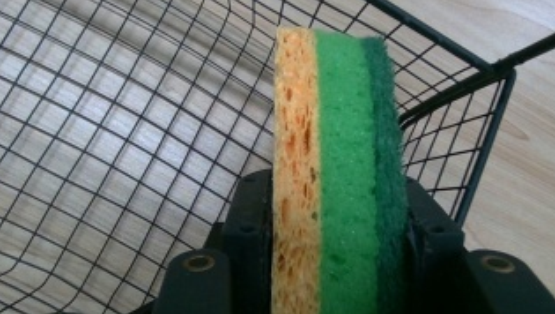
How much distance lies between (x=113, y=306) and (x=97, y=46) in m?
0.115

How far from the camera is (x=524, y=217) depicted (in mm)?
194

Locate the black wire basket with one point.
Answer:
(96, 142)

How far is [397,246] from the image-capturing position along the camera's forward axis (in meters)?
0.072

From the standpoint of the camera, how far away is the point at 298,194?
7.2 cm

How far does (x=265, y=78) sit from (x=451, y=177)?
0.349 feet

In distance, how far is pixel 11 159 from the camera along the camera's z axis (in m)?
0.164

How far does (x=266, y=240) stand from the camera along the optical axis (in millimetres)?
77

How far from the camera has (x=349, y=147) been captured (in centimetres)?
7.5

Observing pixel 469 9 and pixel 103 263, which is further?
pixel 469 9

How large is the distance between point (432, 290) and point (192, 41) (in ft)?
0.509

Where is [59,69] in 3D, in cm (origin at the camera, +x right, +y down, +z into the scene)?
(-9.6, -3.8, 17.3)

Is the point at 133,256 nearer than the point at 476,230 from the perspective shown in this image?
Yes

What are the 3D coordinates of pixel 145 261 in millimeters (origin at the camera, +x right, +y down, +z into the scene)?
(-57, 45, 165)

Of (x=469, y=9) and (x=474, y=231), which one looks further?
(x=469, y=9)

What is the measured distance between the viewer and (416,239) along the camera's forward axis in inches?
2.95

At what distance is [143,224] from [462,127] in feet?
0.540

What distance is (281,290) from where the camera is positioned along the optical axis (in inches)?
2.75
